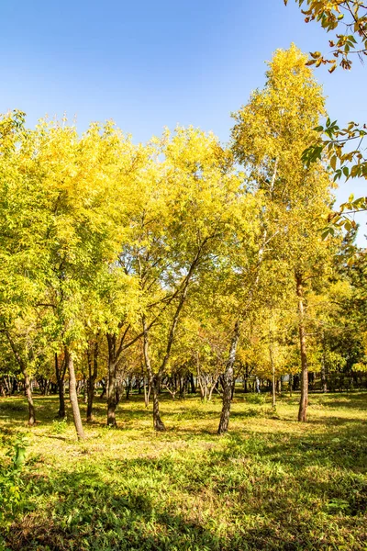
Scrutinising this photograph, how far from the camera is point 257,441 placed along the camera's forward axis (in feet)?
39.5

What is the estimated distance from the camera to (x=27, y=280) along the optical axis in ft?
32.0

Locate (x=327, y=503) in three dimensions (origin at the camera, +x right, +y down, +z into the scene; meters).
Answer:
(2.50, 3.97, 5.86)

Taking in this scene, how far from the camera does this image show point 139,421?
70.2 feet

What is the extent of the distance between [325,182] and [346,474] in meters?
13.0

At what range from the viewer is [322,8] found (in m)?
2.76

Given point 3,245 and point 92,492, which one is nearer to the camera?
point 92,492

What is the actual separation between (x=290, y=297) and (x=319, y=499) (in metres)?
9.85

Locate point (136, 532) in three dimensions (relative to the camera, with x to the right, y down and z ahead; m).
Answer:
(-0.72, 3.93, 5.16)

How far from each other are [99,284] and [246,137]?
9450mm

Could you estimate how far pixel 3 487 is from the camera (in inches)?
162

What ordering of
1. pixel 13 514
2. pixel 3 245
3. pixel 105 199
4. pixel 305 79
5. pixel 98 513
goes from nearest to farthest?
1. pixel 13 514
2. pixel 98 513
3. pixel 3 245
4. pixel 105 199
5. pixel 305 79

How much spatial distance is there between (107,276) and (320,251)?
31.4ft

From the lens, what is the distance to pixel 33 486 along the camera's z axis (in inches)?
273

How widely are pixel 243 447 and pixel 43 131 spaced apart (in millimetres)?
12844

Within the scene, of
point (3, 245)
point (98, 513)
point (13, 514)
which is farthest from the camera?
point (3, 245)

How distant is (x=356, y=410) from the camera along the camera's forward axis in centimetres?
2416

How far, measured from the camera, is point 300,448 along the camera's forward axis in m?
10.7

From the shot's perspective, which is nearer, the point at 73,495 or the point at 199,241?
the point at 73,495

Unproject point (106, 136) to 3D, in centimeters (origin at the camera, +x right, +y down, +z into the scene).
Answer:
(-344, -624, 1511)

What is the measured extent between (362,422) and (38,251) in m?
18.2

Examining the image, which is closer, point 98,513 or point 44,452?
point 98,513

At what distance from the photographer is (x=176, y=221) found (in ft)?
53.6
